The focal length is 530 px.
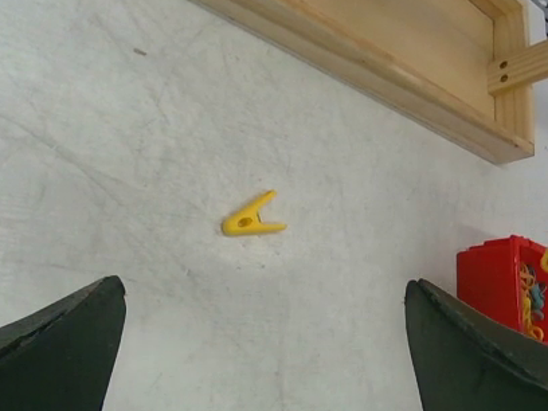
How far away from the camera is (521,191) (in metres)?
0.743

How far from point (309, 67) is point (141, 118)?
19.2 cm

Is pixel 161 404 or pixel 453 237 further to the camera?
pixel 453 237

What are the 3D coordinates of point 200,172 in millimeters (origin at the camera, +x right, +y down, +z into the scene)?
(-57, -26, 418)

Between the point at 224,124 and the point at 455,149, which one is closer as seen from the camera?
the point at 224,124

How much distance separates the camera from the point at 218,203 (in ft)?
1.386

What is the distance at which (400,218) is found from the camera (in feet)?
1.848

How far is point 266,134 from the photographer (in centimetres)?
46.6

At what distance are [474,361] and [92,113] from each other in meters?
0.335

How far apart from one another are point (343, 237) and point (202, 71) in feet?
0.651

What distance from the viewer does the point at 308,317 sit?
0.460m

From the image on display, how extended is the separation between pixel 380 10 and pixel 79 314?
0.559 metres

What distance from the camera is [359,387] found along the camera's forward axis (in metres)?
0.482

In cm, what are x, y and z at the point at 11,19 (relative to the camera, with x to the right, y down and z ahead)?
(-17.0, -12.1, 34.8)

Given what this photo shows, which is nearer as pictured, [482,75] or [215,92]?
[215,92]

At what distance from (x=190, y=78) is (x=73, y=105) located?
0.100 m

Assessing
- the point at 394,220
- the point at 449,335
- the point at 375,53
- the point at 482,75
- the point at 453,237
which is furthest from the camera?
the point at 482,75

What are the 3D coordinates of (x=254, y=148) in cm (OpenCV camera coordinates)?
(-1.6, -4.8, 45.5)

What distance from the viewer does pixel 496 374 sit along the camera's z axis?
0.084m

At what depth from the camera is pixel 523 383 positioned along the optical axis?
76mm

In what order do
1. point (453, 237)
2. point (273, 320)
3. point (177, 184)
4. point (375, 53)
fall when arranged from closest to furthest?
point (177, 184) → point (273, 320) → point (375, 53) → point (453, 237)

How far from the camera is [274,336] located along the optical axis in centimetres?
43.3

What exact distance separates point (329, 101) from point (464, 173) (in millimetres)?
234
